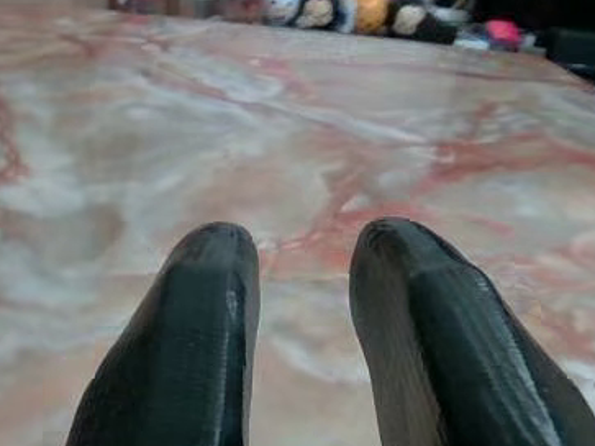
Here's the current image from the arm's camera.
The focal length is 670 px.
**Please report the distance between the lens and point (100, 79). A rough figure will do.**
~59 centimetres

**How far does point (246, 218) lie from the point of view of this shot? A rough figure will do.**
~39 centimetres

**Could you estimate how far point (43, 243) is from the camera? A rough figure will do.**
~34 centimetres

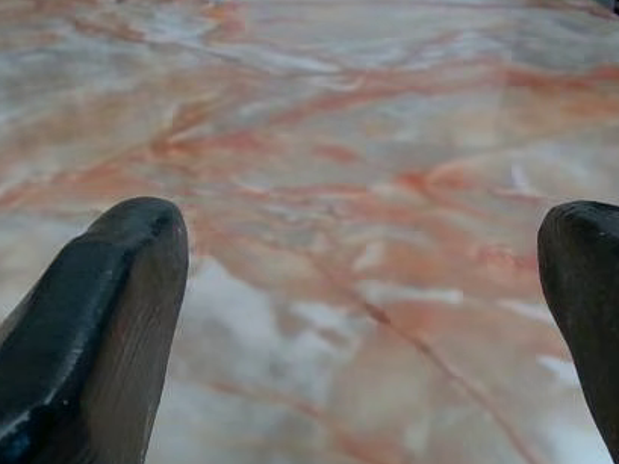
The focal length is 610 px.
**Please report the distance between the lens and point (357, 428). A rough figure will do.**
~17 centimetres

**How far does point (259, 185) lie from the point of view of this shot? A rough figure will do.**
~29 centimetres

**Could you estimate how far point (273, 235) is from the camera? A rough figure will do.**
~26 centimetres

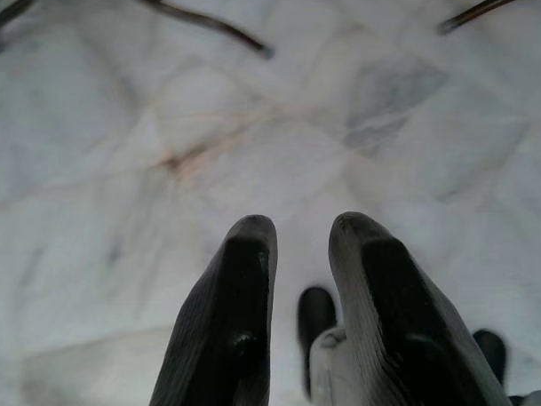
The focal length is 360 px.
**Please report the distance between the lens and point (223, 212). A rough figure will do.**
~72 centimetres

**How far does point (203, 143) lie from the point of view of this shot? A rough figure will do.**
~78 centimetres

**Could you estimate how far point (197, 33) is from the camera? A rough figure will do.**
~84 centimetres

